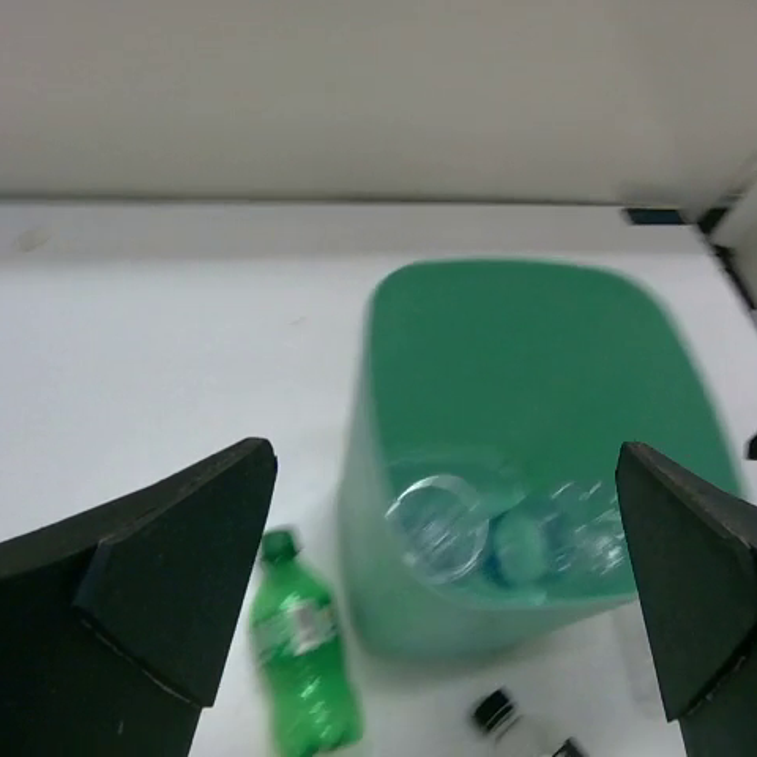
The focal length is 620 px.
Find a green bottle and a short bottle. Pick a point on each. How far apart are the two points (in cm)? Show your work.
Green bottle: at (295, 630), depth: about 42.6 cm
Short bottle: at (524, 732), depth: about 48.4 cm
Difference in the image plane: about 19.4 cm
Depth difference = 48.4 - 42.6 = 5.8 cm
Total distance = sqrt(difference in the image plane^2 + depth difference^2) = sqrt(19.4^2 + 5.8^2) = 20.2 cm
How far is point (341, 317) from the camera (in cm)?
64.5
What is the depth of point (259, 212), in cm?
68.9
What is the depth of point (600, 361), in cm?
44.6
